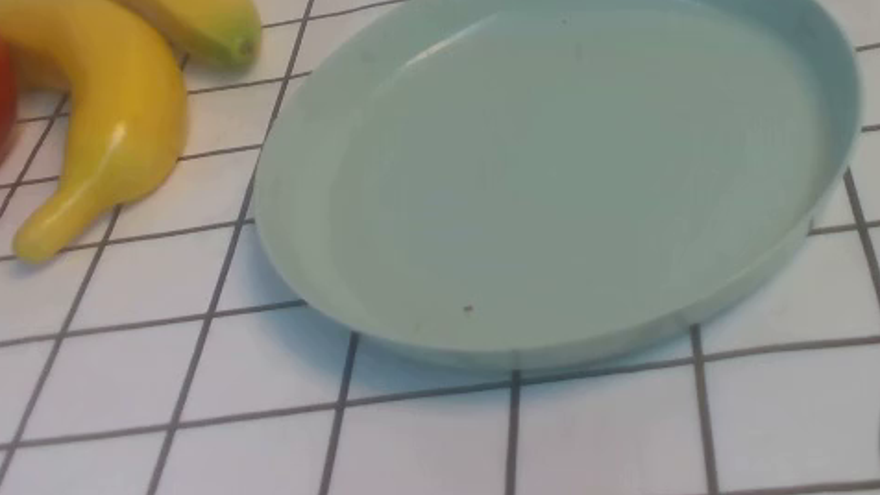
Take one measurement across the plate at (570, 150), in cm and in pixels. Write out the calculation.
Physical size ≈ 17.9 cm
Edge pixels: (261, 234), (859, 85)
Apparent size = √((859 - 261)² + (234 - 85)²) = 616 px
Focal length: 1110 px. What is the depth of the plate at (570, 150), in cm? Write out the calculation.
Depth = focal length × physical size / apparent size = 1110 × 17.9 / 616 = 32.3 cm
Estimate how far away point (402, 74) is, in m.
0.391
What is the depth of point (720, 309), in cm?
28.2
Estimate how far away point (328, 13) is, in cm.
44.3
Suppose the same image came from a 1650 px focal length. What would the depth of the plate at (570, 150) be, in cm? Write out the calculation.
Depth = focal length × physical size / apparent size = 1650 × 17.9 / 616 = 47.9 cm
